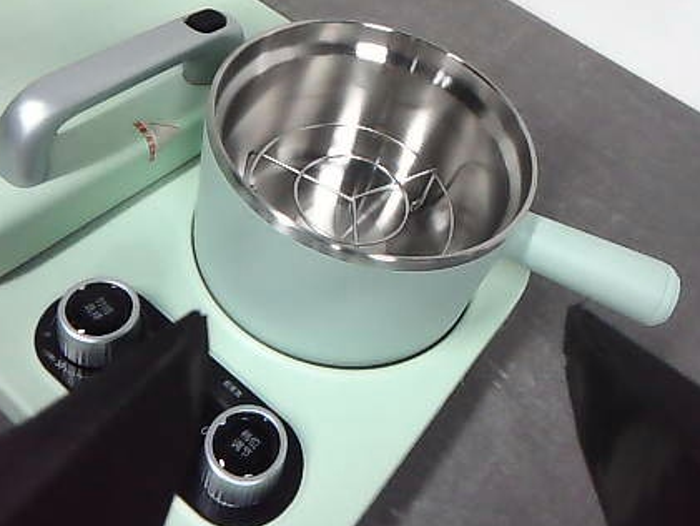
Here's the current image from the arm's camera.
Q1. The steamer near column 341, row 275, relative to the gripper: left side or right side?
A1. Left

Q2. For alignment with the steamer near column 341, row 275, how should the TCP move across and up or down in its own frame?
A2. 18 mm to the left, 82 mm down

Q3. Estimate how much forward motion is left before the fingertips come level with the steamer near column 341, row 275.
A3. 159 mm

